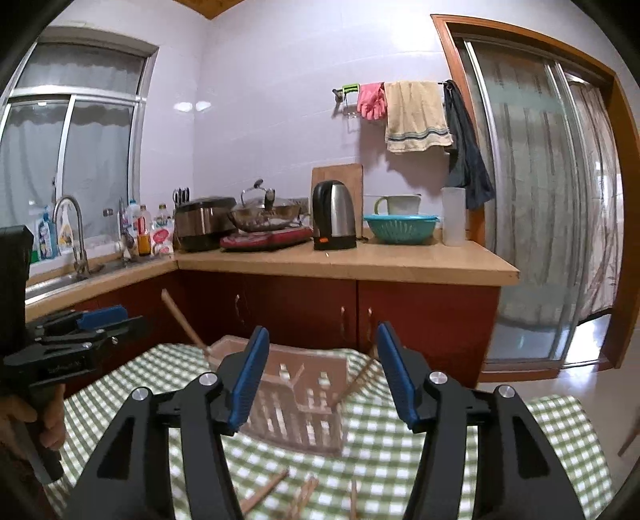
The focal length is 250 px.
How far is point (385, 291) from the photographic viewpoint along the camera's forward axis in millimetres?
593

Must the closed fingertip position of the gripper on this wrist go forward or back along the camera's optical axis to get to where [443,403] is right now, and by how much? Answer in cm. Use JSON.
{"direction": "back", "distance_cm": 7.0}

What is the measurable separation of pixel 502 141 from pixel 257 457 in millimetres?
1659

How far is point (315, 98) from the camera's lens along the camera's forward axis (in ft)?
3.50

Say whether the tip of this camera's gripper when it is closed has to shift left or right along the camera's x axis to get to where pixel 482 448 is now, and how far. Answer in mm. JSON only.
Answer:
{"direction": "right", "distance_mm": 48}

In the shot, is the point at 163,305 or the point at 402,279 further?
the point at 163,305

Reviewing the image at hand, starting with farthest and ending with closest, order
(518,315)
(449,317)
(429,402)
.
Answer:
(518,315), (449,317), (429,402)

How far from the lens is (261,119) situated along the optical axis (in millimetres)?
1206

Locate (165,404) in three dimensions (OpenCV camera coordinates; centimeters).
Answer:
(-5.5, 4.7, 6.4)

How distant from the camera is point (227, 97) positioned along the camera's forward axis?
1.25 metres

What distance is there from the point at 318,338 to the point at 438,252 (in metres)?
0.45

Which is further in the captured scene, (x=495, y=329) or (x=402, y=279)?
(x=495, y=329)

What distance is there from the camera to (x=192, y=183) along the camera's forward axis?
1502 millimetres

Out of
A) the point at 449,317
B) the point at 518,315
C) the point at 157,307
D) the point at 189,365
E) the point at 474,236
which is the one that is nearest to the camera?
the point at 189,365

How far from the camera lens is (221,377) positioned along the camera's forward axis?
2.99 inches

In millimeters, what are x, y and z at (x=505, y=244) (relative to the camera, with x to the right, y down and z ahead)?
(1040, -144, 1104)

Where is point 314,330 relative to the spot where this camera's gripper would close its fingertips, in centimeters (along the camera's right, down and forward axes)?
(-2.3, 13.9, 56.9)

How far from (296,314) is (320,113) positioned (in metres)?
1.01

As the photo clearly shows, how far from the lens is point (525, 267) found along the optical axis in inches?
42.29

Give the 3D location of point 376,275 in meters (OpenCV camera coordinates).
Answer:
(0.129, 0.014, 0.575)

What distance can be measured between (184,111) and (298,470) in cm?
201.3

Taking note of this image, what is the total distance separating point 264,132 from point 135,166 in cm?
86.0

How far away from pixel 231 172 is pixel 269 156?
296mm

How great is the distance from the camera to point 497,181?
916 mm

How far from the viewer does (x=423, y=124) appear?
83.7 centimetres

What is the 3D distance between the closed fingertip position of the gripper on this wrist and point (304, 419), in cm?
19.0

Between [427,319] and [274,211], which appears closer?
[427,319]
